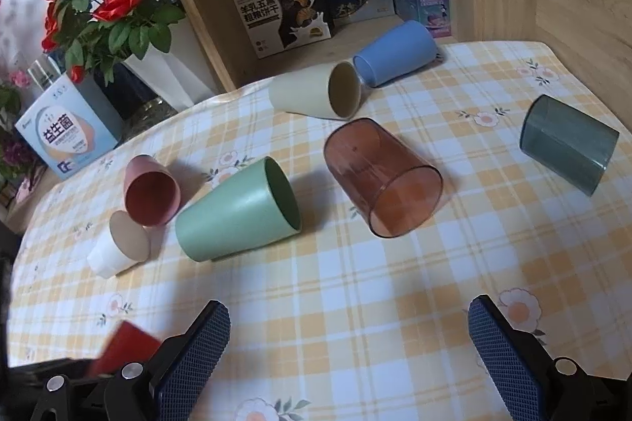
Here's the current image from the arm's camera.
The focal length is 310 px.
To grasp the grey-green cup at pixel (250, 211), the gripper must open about 6.2cm.
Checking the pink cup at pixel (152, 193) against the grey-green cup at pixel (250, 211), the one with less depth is the grey-green cup.
